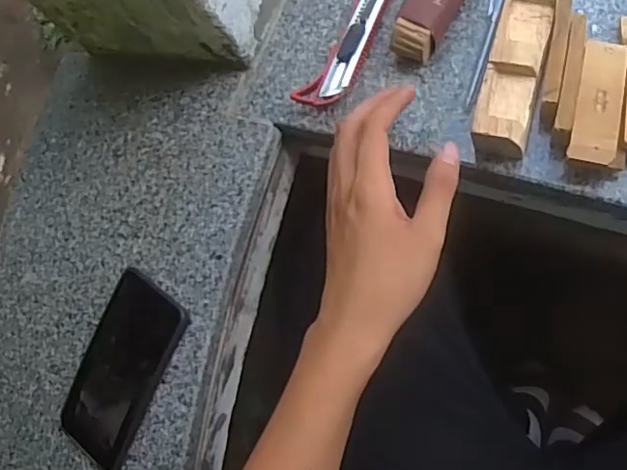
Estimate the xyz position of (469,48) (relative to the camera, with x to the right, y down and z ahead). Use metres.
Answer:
(0.115, -0.148, 0.441)

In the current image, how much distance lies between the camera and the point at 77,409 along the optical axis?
1.576 ft

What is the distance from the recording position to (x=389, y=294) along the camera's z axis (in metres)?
0.36

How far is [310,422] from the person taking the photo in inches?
13.79

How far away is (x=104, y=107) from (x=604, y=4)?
459 millimetres

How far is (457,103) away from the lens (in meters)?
0.43

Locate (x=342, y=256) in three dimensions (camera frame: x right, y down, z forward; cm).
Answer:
(1.8, 1.3, 36.6)

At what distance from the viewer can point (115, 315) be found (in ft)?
1.57

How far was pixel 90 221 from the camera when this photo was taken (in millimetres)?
518

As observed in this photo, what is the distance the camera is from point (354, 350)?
35.8 centimetres

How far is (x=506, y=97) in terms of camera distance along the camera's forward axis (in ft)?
1.30

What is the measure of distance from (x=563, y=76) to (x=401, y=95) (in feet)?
0.38

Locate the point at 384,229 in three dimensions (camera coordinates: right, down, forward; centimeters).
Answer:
(4.3, -0.3, 35.7)

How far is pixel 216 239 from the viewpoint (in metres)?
0.47
